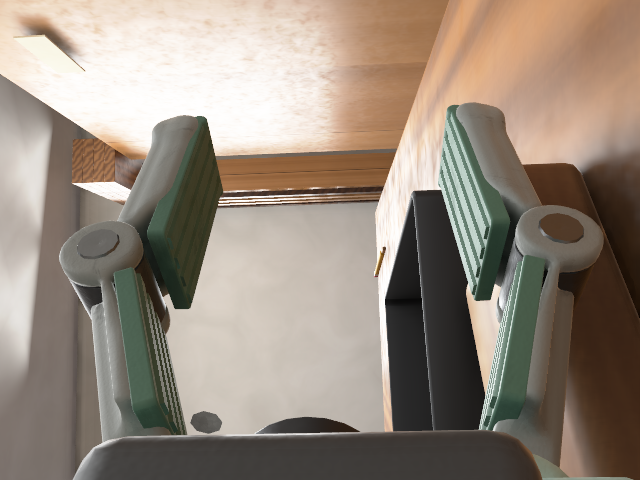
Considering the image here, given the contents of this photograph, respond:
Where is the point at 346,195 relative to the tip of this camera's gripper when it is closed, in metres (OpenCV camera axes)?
(0.168, -0.269, 3.333)

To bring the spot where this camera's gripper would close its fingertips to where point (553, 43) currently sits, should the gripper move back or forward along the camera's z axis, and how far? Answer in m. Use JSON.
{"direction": "forward", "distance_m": 0.030}

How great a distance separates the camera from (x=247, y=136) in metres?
2.815

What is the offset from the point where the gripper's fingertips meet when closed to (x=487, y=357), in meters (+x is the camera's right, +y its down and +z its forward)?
(0.051, 0.054, 0.037)

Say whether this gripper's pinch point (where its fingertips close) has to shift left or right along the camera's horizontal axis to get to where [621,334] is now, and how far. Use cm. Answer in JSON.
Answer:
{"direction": "right", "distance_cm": 6.3}

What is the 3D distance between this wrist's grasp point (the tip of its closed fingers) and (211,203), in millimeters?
31

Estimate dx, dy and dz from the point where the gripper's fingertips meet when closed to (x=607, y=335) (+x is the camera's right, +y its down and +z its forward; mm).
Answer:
(60, 37, -18)

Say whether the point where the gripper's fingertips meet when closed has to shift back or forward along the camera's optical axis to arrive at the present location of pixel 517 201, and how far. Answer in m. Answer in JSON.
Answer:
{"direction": "back", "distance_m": 0.030}

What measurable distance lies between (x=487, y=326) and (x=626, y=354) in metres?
0.058

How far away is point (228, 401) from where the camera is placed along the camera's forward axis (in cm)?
370.3

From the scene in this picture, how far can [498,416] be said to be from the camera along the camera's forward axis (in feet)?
0.263

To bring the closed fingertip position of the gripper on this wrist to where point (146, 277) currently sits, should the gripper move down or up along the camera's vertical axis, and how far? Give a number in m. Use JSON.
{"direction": "down", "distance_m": 0.024}

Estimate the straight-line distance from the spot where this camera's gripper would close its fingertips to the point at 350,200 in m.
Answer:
3.566

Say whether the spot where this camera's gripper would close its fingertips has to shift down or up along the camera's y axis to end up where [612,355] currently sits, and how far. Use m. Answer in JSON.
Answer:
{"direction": "down", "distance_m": 0.041}

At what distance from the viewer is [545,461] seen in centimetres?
6.8

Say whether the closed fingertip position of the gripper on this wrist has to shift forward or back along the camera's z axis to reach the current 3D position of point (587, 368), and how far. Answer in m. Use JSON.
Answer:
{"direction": "back", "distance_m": 0.023}

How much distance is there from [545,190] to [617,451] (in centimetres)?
6.6

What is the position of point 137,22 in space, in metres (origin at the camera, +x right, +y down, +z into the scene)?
(-0.557, -0.664, 1.651)

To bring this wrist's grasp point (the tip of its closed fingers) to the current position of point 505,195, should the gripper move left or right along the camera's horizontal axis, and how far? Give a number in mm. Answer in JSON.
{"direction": "right", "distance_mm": 35}
